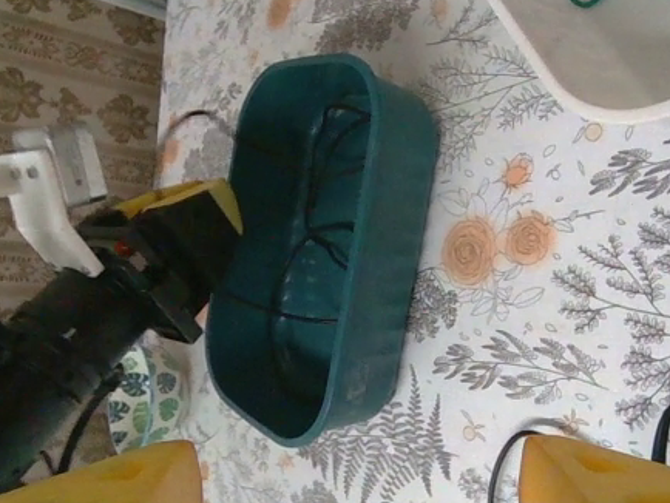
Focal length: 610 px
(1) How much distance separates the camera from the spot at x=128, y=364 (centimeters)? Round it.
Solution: Estimated at 66 cm.
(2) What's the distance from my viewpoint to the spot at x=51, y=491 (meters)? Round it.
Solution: Roughly 0.08 m from the viewpoint.
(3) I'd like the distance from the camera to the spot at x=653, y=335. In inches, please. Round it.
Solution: Around 10 in.
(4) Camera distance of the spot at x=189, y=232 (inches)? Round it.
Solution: Somewhere near 13 in.
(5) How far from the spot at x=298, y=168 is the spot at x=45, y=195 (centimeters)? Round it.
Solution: It's about 22 cm.
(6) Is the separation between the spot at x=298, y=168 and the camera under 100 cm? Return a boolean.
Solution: True
